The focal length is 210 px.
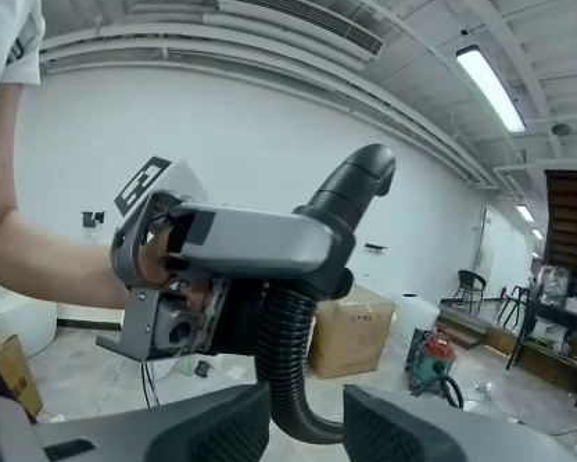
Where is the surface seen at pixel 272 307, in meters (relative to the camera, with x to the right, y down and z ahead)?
(-0.010, 0.045, 0.120)

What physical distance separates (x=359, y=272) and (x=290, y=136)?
5.581ft

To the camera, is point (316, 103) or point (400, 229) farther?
point (400, 229)

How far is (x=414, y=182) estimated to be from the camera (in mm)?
2659

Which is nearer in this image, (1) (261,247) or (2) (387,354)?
(1) (261,247)

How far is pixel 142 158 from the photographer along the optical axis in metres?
1.699

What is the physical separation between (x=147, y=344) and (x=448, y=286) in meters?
4.282

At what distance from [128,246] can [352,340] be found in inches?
62.70

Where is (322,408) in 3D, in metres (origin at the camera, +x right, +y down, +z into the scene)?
(0.205, 1.118, 1.018)

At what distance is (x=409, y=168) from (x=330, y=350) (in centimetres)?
254.8

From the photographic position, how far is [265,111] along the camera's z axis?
2029mm

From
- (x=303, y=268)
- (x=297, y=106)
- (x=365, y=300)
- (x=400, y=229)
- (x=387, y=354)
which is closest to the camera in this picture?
(x=303, y=268)

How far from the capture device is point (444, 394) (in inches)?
40.08

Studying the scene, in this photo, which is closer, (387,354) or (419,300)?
(387,354)

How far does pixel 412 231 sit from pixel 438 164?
1213 mm

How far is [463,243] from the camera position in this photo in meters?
3.168

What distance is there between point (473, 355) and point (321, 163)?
2.926 m

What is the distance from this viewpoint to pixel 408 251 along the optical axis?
2.668 metres

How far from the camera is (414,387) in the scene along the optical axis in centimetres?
120.0

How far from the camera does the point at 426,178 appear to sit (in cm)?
273.7

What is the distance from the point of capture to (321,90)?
2.141 metres

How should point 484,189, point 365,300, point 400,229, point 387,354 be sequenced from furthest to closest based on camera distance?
point 484,189 > point 400,229 > point 387,354 > point 365,300

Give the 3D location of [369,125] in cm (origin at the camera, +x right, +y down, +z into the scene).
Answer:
(94.2, -130.9, 240.7)
